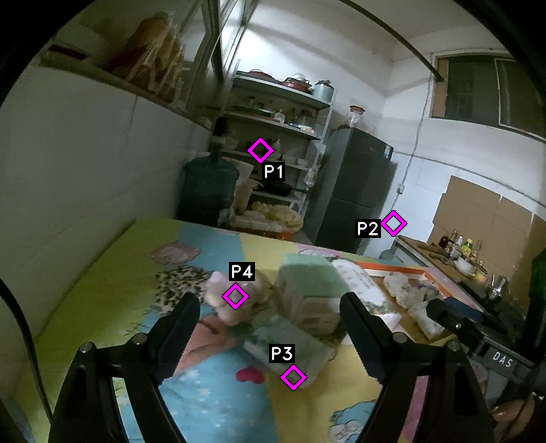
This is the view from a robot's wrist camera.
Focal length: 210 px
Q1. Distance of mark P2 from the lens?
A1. 1.97 meters

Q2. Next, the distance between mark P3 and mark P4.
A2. 0.10 meters

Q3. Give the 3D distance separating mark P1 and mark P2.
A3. 1.57 meters

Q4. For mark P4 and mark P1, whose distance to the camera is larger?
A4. mark P1

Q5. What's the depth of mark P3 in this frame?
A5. 0.16 meters

